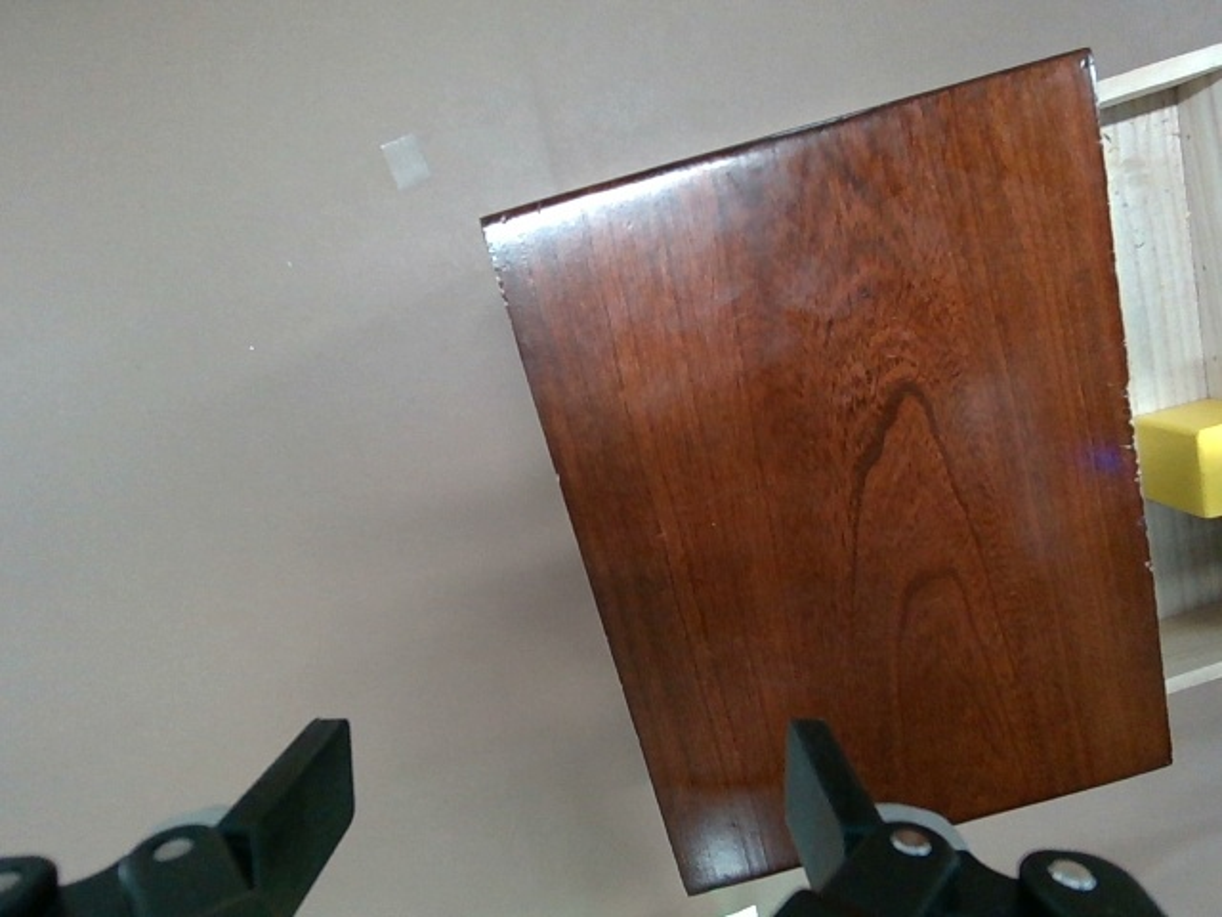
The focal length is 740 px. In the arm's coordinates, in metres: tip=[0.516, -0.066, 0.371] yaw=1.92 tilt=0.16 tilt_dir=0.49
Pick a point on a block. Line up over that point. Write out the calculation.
Block: at (1184, 461)
Where the gripper would land: (584, 515)
Gap right in the picture ≈ 0.321 m
Gap up in the picture ≈ 0.001 m
Picture right, in the arm's axes = (cos(yaw), sin(yaw)) = (cos(1.92), sin(1.92)) = (-0.342, 0.940)
Picture up, in the arm's axes = (-sin(yaw), cos(yaw)) = (-0.940, -0.342)
Move = gap right * picture right + gap up * picture up = 0.321 * (-0.342, 0.940) + 0.001 * (-0.940, -0.342) = (-0.111, 0.301) m
Target = tip + move = (0.516, -0.066) + (-0.111, 0.301) = (0.405, 0.235) m
Length of the move = sqrt((-0.111)^2 + 0.301^2) = 0.321 m
Lined up already (within 0.02 m)? 0.321 >= 0.02, so no
